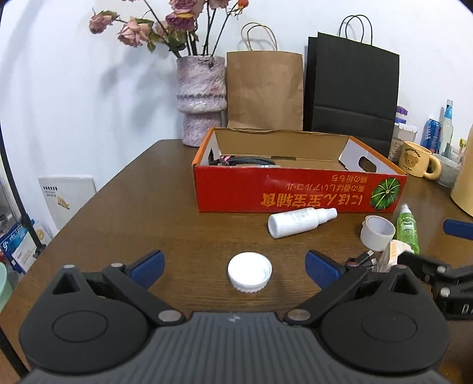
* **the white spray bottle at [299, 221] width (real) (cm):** 2.8
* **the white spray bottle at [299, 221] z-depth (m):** 0.250
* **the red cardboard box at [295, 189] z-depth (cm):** 28.1
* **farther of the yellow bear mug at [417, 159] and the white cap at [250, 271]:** yellow bear mug
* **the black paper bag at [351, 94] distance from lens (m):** 0.460
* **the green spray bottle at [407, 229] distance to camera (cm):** 22.0
